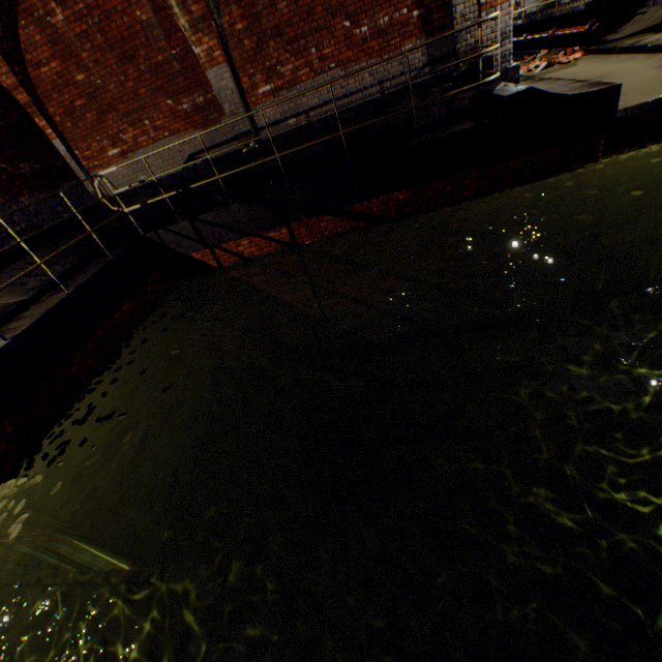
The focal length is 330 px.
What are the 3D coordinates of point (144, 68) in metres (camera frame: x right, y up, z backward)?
(-4.10, 5.76, -7.27)

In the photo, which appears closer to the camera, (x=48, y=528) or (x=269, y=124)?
(x=48, y=528)

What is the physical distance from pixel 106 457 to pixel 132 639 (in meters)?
3.13

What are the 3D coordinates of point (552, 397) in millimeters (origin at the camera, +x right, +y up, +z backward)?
(4598, -1383, -6859)

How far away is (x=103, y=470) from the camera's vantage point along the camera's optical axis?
5434 millimetres

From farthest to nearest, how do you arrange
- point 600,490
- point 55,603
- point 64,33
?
point 64,33 > point 55,603 > point 600,490

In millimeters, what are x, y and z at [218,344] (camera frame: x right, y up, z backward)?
(-3139, -391, -9258)

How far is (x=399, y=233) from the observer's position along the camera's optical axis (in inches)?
272

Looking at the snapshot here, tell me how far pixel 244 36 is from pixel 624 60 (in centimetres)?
770

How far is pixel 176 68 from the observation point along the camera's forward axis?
723 centimetres

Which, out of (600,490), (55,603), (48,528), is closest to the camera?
(48,528)

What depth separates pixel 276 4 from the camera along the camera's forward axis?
6484 millimetres

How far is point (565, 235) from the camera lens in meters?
6.69

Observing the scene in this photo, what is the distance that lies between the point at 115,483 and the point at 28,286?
13.0 ft

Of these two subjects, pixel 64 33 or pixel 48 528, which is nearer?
pixel 48 528

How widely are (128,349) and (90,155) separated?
5734 mm

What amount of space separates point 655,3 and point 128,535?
15690 mm

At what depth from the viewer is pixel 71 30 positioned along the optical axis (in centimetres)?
694

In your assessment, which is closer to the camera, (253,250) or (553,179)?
(553,179)

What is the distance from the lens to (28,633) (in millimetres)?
6203

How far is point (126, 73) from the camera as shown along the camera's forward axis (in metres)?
7.34

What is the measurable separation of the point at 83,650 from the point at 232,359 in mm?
6243

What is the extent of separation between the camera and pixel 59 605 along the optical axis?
625 cm
